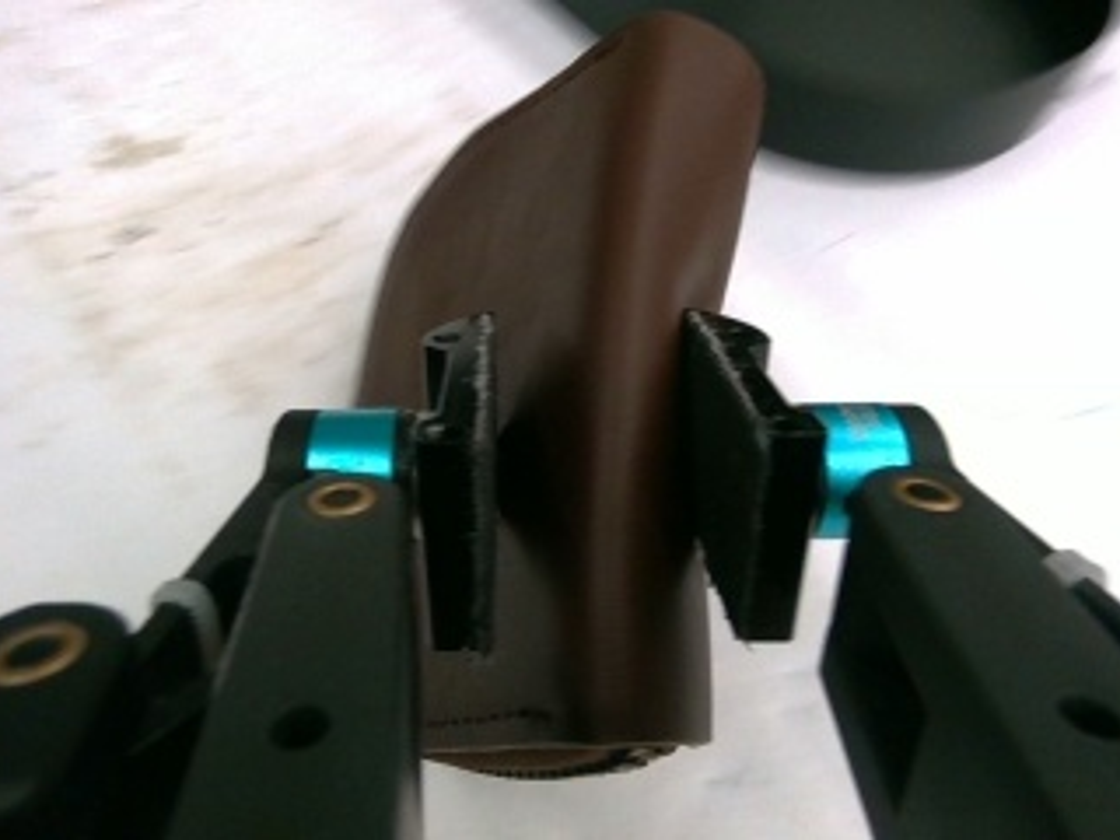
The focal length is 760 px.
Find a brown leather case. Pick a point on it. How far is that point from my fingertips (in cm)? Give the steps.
Where the fingertips would meet: at (587, 463), depth ≈ 11.2 cm
Brown leather case: at (572, 225), depth ≈ 11.6 cm
Ahead = object depth - fingertip depth = 11.6 - 11.2 = 0.4 cm
Right of the fingertips ≈ -0.2 cm
Down from the fingertips ≈ -3.6 cm
Distance = sqrt(ahead^2 + right^2 + down^2) = sqrt(0.4^2 + (-0.2)^2 + (-3.6)^2) = 3.6 cm
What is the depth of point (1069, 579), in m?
0.071
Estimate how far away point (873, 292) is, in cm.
19.5
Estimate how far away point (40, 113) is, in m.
0.217
